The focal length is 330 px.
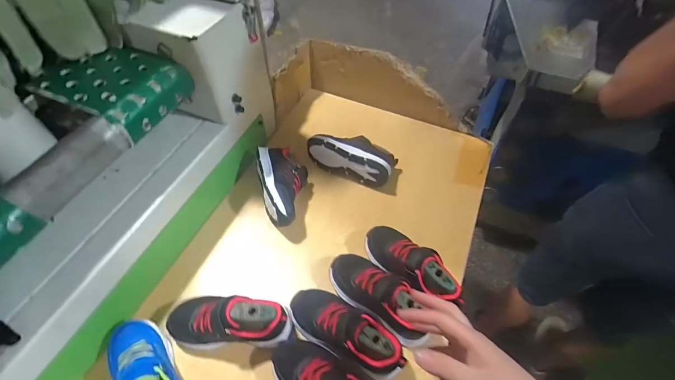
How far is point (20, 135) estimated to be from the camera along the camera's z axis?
1.440 ft

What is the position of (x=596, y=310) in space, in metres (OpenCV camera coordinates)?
(0.685, 0.318, 0.858)

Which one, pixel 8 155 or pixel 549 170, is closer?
pixel 8 155

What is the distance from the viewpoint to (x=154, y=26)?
0.47 meters

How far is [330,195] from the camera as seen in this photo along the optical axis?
66.6 centimetres

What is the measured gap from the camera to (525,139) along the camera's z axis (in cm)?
110.7

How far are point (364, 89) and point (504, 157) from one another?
2.480 feet

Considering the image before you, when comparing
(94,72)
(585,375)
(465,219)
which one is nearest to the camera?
(94,72)

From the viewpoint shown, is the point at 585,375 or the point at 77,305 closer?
the point at 77,305

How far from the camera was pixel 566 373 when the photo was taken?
40.99 inches

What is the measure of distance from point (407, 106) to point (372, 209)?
298 mm

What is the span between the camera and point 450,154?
2.335 ft

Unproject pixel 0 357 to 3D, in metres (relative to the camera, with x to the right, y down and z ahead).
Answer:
(-0.384, 0.190, 0.370)

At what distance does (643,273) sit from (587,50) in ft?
1.46

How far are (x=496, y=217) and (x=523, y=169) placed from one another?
0.954ft

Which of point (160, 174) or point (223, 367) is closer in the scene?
point (223, 367)

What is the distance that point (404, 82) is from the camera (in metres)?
0.75

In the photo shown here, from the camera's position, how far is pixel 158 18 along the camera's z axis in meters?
0.48

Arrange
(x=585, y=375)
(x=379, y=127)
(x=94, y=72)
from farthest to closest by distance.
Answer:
(x=585, y=375), (x=379, y=127), (x=94, y=72)

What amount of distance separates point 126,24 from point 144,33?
0.097 feet

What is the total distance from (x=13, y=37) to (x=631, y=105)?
38.15 inches

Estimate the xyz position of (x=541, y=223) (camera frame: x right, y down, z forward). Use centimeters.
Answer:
(72.2, 12.0, 115.2)

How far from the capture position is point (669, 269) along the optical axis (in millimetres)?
551
